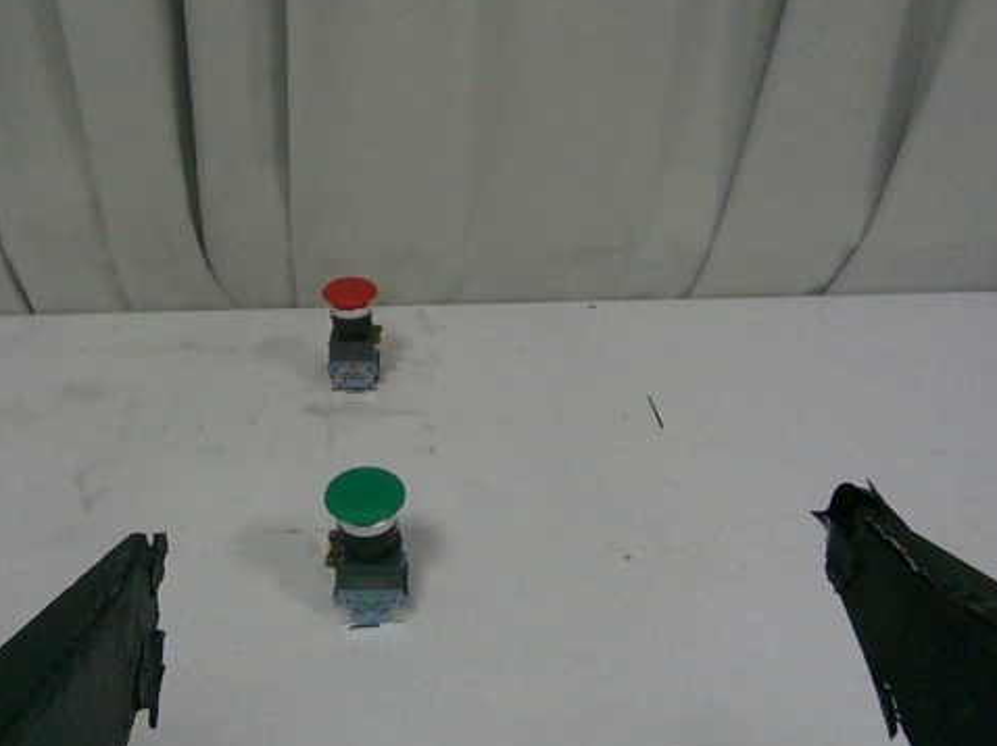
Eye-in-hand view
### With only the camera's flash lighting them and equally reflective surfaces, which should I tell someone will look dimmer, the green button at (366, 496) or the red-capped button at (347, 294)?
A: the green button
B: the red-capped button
B

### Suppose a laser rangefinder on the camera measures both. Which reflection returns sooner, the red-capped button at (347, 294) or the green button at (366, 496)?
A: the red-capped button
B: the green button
B

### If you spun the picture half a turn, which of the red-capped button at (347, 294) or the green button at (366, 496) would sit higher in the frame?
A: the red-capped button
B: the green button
B

